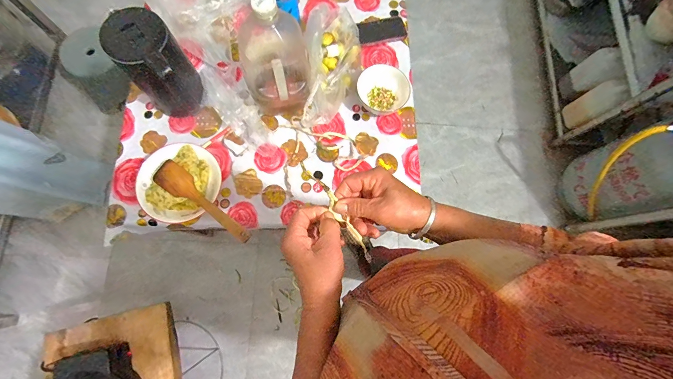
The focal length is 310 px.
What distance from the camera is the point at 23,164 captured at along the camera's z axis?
971mm

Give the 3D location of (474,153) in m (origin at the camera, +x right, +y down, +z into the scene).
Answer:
(0.616, -0.162, 1.379)

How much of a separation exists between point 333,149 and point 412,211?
19.79 inches

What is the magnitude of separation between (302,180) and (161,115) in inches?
17.11

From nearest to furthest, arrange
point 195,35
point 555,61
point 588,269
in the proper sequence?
point 588,269 < point 195,35 < point 555,61

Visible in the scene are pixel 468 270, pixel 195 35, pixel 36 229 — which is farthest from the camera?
pixel 36 229

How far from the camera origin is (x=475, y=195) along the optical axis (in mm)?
1321

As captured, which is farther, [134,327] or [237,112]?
[134,327]

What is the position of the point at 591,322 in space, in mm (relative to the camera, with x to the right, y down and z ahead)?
(172, 90, 209)

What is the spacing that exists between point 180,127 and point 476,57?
136.4 cm

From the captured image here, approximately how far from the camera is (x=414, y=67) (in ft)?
4.714

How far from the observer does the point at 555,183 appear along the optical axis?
132.9 cm

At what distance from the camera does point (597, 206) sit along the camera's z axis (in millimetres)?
1154

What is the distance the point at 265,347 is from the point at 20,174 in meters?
0.991

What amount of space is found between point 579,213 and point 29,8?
2.262 meters

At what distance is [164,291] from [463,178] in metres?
1.316

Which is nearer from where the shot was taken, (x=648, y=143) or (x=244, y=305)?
(x=648, y=143)

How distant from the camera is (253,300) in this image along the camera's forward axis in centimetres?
121.9

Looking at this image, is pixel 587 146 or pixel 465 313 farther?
pixel 587 146

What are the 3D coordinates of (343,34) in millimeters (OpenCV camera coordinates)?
(19, -446, 889)

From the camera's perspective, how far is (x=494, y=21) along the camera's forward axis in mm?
1547

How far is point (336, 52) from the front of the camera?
34.39 inches

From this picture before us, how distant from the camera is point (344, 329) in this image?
0.305 meters
